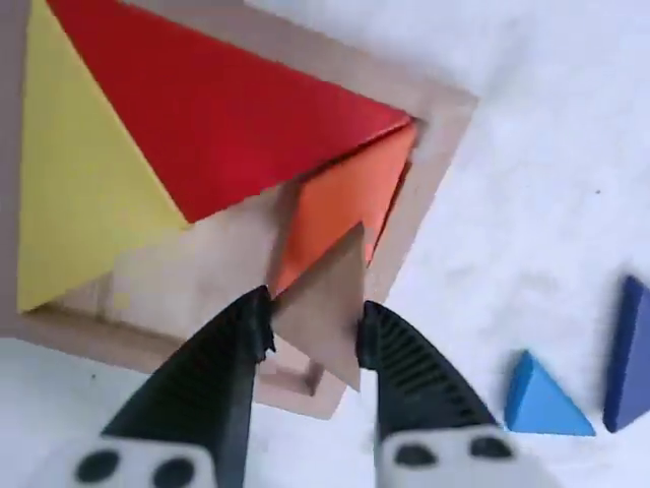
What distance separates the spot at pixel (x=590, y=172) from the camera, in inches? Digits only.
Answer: 5.1
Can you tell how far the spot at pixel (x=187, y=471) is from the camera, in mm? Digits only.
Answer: 71
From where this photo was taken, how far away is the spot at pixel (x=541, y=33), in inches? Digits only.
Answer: 4.5
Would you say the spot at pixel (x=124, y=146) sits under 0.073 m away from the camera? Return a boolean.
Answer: False
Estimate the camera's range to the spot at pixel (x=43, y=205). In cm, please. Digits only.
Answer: 13.4
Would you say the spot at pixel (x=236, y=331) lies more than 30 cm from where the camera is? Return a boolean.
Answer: False
